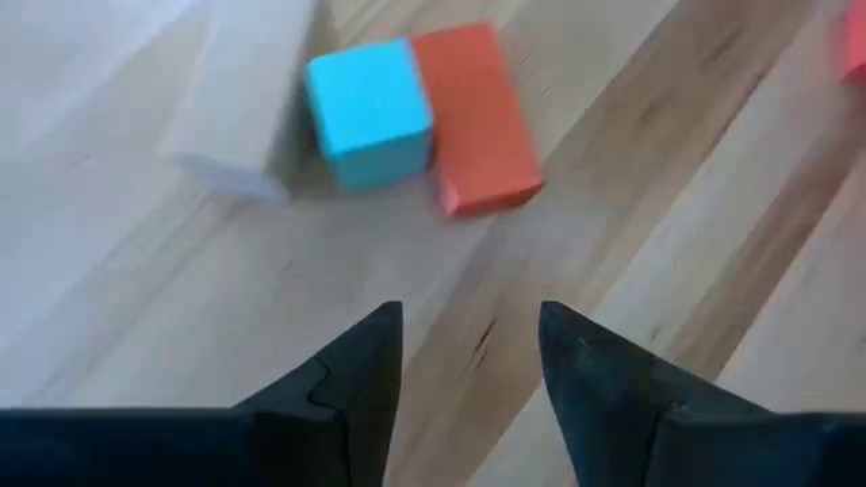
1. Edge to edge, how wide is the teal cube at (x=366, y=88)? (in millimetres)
Maybe 31 mm.
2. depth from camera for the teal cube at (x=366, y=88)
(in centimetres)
12.0 cm.
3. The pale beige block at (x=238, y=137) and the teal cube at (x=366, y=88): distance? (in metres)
Straight line: 0.036 m.
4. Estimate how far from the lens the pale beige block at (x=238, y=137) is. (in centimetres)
11.6 cm.
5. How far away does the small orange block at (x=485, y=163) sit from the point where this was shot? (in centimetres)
13.6 cm, roughly.
